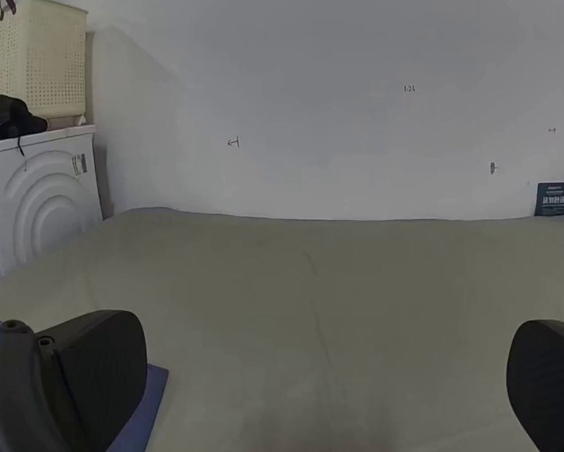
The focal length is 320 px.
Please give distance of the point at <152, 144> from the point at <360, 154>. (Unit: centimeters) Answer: 83.2 centimeters.
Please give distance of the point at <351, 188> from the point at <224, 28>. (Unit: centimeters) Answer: 75.7 centimeters.
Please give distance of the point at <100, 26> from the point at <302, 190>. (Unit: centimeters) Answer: 115.5 centimeters.
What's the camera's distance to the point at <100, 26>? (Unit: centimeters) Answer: 111.5 centimeters.
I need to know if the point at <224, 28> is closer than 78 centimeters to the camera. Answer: Nope.
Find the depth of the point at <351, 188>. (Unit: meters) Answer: 1.136 meters.
